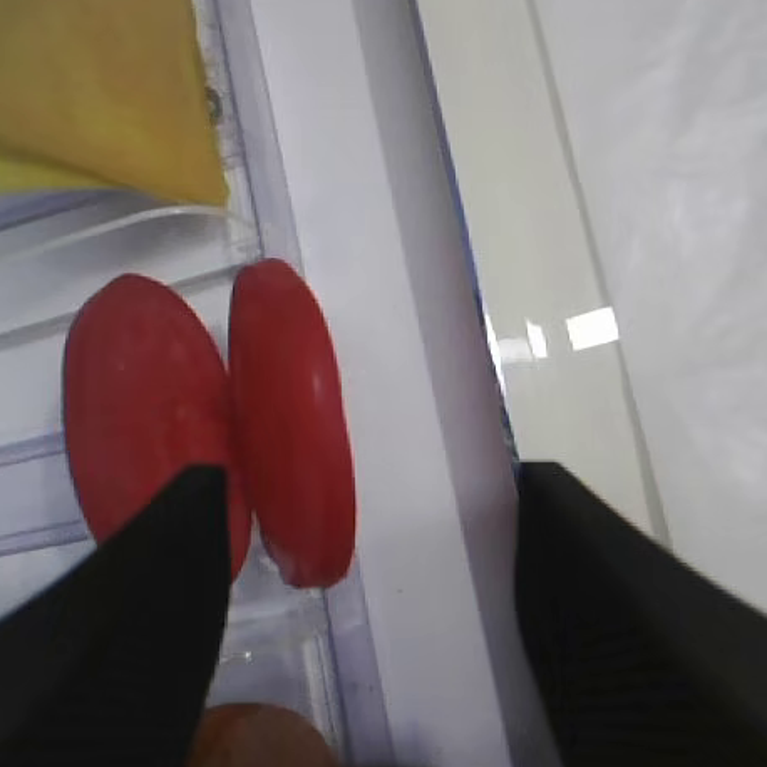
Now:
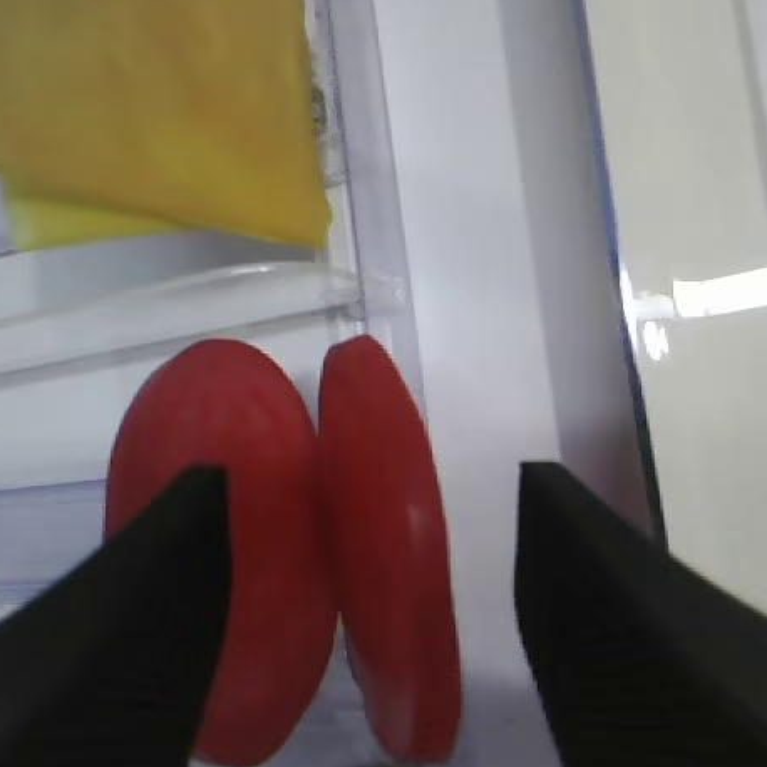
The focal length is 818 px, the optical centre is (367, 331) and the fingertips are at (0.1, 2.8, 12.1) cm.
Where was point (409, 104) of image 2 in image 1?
[289, 97]
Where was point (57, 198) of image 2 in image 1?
[7, 151]
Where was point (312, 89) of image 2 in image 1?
[206, 89]
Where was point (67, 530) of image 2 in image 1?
out of view
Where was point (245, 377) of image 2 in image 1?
[162, 309]
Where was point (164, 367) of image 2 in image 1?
[93, 299]
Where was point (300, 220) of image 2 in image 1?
[202, 185]
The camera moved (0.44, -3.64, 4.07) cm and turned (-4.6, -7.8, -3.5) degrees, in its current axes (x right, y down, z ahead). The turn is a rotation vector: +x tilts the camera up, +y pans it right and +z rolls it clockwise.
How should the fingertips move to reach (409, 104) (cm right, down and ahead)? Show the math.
In image 1: (289, 97)
Lens distortion: small
With the camera's turn undone = (289, 97) rotated by (4.6, 7.8, 3.5) degrees = (417, 24)
Disparity in y = 24 - 104 = -80 px
Pixels from centre = 24 - 331 = -307 px
Depth = (focal length · move down - pixels from centre · move ahead) / disparity = (818 · (-3.64) - (-307) · 4.07) / (-80) = (-2977.52 - (-1249.49)) / (-80) = -1728.03 / (-80) = 21.6 cm
Right of the camera = (x - centre x) · depth / focal length = (409 - 367) · 21.6 / 818 = 1.1 cm
Down from the camera = (y - centre y) · depth / focal length = (104 - 331) · 21.6 / 818 = -6.0 cm
From the fingertips = (right, down, depth) - fingertips = (1.1, -6.0, 21.6) - (0.1, 2.8, 12.1) = (1.0, -8.8, 9.5) cm
If I closed now, would that point be between the fingertips? no
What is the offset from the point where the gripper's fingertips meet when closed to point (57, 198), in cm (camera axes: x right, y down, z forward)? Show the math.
In image 1: (7, 151)
Lens distortion: small
With the camera's turn undone = (7, 151) rotated by (4.6, 7.8, 3.5) degrees = (140, 73)
Disparity in y = 73 - 198 = -125 px
Pixels from centre = 73 - 331 = -258 px
Depth = (focal length · move down - pixels from centre · move ahead) / disparity = (818 · (-3.64) - (-258) · 4.07) / (-125) = (-2977.52 - (-1050.06)) / (-125) = -1927.46 / (-125) = 15.4 cm
Right of the camera = (x - centre x) · depth / focal length = (57 - 367) · 15.4 / 818 = -5.8 cm
Down from the camera = (y - centre y) · depth / focal length = (198 - 331) · 15.4 / 818 = -2.5 cm
From the fingertips = (right, down, depth) - fingertips = (-5.8, -2.5, 15.4) - (0.1, 2.8, 12.1) = (-5.9, -5.3, 3.3) cm
If I closed now, would that point be between the fingertips? no
